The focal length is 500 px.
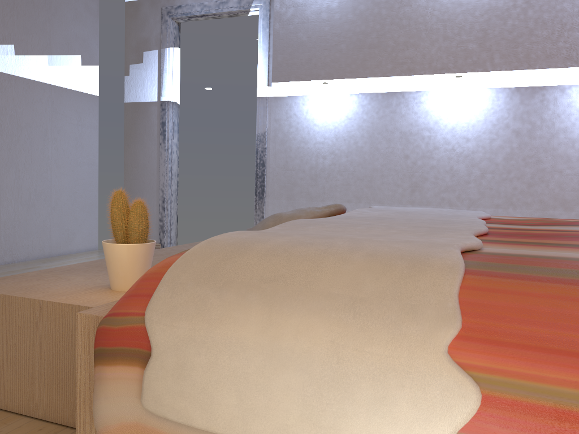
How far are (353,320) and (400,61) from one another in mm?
3068

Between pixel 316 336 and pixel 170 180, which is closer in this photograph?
pixel 316 336

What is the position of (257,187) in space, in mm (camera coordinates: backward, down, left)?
(-4122, -239, 263)

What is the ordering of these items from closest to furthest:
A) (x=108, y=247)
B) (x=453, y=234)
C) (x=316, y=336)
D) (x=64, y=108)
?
(x=316, y=336), (x=453, y=234), (x=108, y=247), (x=64, y=108)

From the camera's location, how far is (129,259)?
1.33 metres

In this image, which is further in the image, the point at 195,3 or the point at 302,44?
the point at 195,3

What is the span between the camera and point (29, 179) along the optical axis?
11.9ft

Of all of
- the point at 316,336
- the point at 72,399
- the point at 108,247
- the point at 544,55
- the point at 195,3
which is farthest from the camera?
the point at 195,3

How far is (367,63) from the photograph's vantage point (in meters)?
3.53

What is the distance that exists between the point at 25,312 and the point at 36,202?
2.75 metres

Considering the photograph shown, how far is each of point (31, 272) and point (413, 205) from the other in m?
2.73

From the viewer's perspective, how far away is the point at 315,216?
190 cm

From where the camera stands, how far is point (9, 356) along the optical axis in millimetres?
1283

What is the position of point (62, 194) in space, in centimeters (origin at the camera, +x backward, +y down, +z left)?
(-393, -17, 178)

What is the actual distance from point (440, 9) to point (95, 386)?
328 centimetres

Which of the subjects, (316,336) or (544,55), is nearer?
(316,336)

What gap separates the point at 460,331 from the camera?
67 cm

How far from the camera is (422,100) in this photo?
3.62 metres

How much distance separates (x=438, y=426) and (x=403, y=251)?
0.92 ft

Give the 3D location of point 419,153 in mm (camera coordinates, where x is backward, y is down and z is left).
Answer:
(-3647, -459, -944)

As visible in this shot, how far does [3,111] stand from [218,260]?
324cm

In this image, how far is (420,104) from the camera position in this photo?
11.9 ft

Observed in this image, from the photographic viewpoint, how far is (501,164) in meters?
3.45
